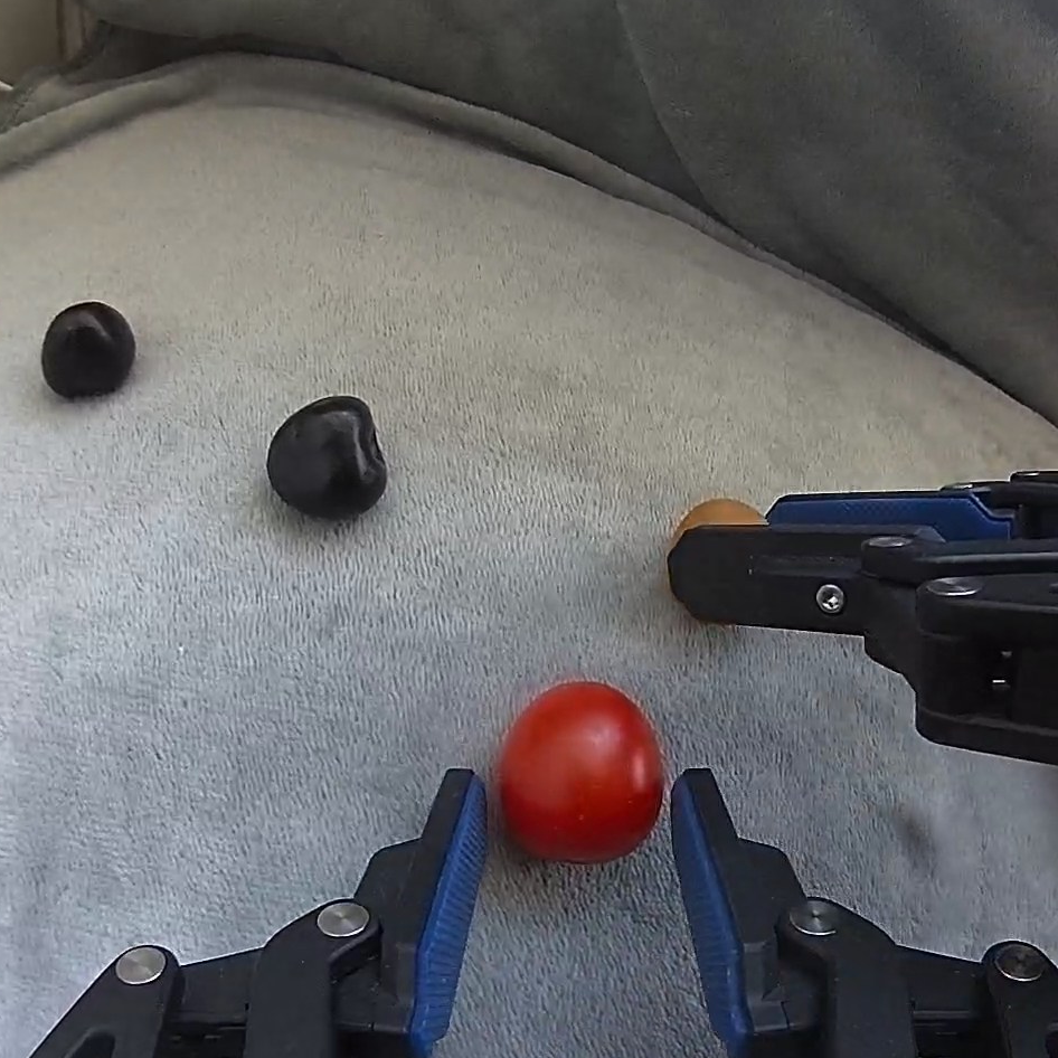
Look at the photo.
Estimate depth: the red cherry tomato. No need to be exact.
Answer:
10 centimeters
Which object lies further away from the lens, the grey-covered back cushion at x=875, y=82 or the dark fruit at x=328, y=465?
Answer:
the grey-covered back cushion
Can I get the width of the red cherry tomato? No need to be exact.
Answer:
3 centimeters
Straight-line distance, the red cherry tomato at x=577, y=778 to the dark fruit at x=328, y=465? No need to be exact.
Answer:
8 centimeters
